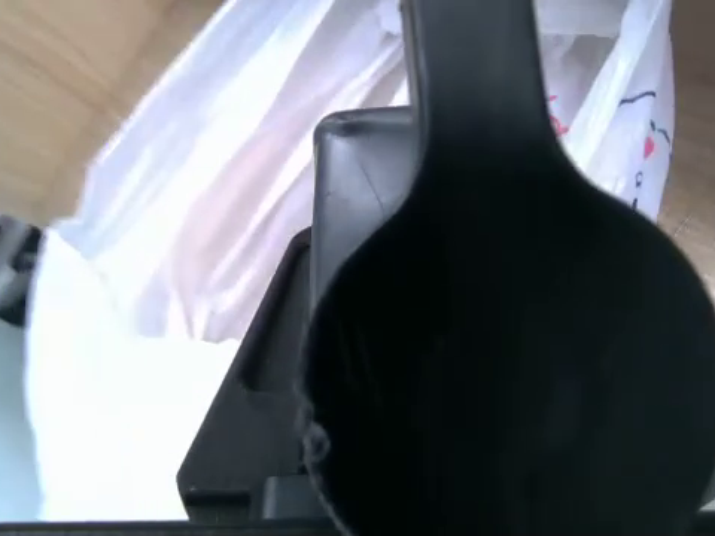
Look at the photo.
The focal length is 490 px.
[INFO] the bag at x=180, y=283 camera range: 27 cm.
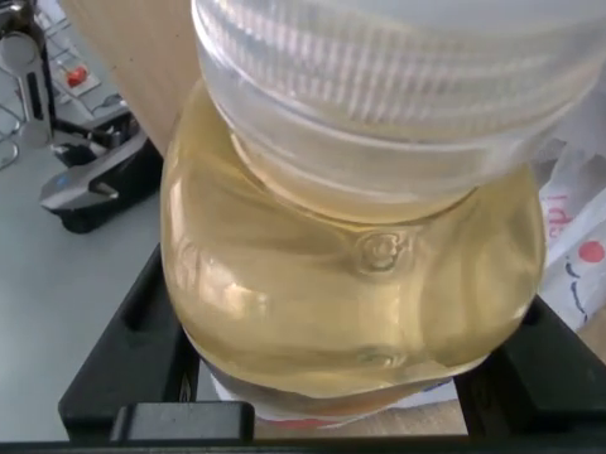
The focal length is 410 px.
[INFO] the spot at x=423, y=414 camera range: 25 cm.
